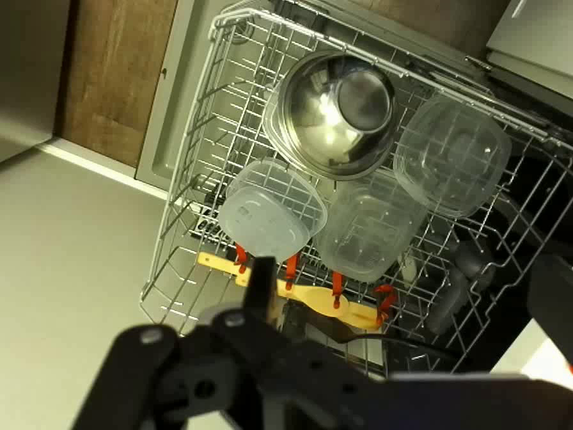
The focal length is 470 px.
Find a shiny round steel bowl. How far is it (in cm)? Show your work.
Pixel: (335, 119)
Edge pixels: (277, 95), (394, 136)
Apparent size = √((394 - 277)² + (136 - 95)²) = 124 px
Actual size ≈ 17.7 cm
Depth = focal length · actual size / apparent size = 470 · 17.7 / 124 = 67.1 cm
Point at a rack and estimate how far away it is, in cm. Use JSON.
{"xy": [511, 226], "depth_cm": 75.4}
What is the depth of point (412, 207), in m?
0.731
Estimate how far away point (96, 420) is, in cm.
8.3
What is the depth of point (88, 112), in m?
1.514
